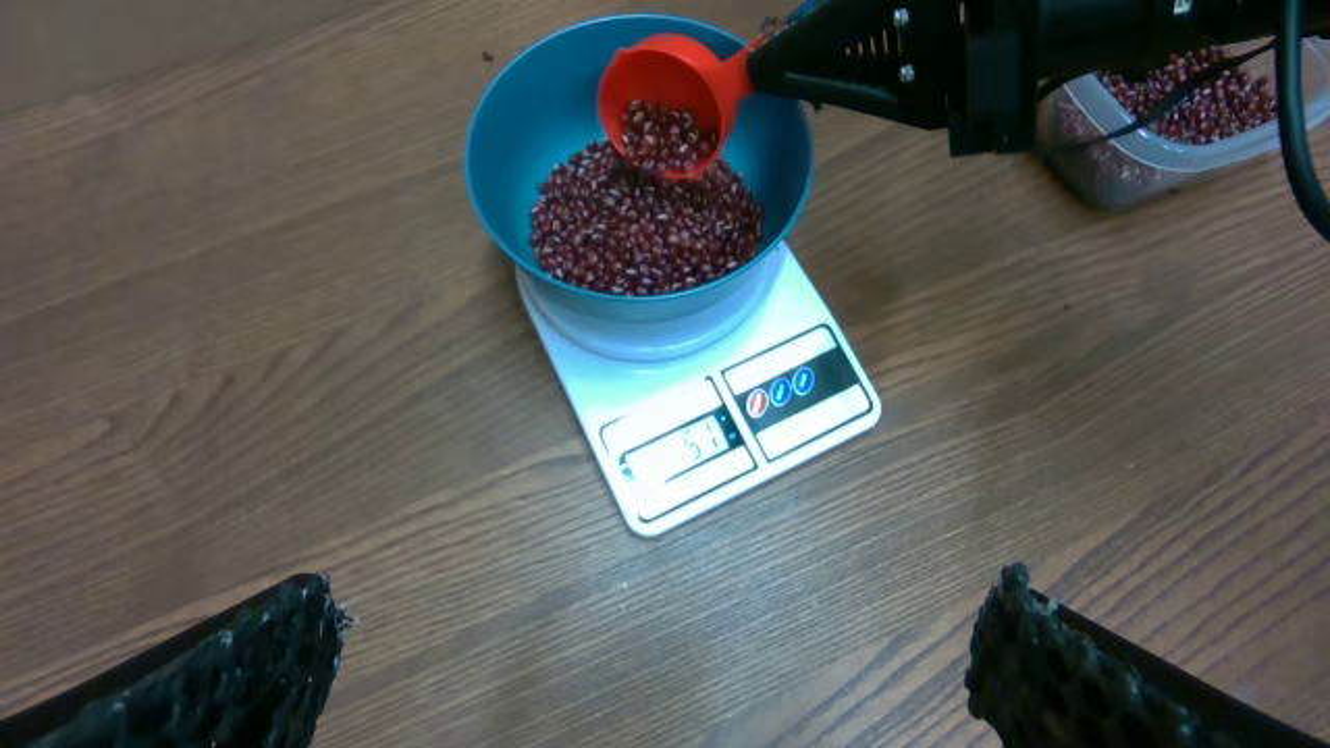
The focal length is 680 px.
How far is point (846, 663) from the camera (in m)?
0.336
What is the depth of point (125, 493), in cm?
36.5
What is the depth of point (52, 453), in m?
0.374
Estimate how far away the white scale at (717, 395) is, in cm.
38.2
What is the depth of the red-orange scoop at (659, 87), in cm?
31.7
